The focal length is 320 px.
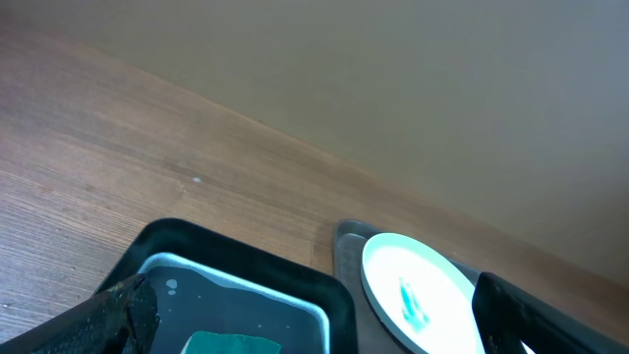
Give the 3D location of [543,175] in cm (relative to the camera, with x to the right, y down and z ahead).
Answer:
(46.7, -0.4, 64.5)

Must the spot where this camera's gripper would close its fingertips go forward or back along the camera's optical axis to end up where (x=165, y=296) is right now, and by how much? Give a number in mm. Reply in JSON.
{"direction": "forward", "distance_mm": 151}

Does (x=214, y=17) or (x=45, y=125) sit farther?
(x=214, y=17)

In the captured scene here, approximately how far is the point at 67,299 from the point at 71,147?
187 millimetres

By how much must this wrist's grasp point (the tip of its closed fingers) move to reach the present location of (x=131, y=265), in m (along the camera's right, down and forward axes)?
(-0.136, 0.032, 0.141)

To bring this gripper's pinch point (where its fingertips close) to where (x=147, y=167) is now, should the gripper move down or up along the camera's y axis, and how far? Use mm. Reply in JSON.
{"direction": "up", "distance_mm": 45}

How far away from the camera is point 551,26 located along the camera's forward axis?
502 millimetres

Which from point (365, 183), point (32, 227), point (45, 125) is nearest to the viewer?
point (32, 227)

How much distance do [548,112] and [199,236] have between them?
0.630 m

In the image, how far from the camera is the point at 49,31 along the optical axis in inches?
20.10

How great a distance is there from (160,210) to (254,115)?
0.319 meters

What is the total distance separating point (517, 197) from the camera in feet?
2.213

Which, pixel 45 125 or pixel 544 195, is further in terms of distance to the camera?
pixel 544 195

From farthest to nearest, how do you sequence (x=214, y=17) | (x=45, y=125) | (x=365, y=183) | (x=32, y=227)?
1. (x=365, y=183)
2. (x=214, y=17)
3. (x=45, y=125)
4. (x=32, y=227)

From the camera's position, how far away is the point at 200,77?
56.6 centimetres

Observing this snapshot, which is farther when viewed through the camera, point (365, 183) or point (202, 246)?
point (365, 183)

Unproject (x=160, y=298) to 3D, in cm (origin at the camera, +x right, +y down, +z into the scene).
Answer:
(-11.9, 9.3, 24.4)

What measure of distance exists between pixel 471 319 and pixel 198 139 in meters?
0.436

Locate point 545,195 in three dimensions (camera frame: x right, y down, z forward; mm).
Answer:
(488, 37, 669)

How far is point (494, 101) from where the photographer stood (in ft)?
1.871

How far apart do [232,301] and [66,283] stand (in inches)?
4.73

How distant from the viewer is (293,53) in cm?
54.0

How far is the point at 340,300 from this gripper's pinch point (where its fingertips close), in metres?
0.210

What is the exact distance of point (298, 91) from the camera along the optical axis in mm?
574

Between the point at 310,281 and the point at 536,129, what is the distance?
54.9 cm

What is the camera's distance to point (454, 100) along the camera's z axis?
0.572m

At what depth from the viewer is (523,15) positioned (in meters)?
0.495
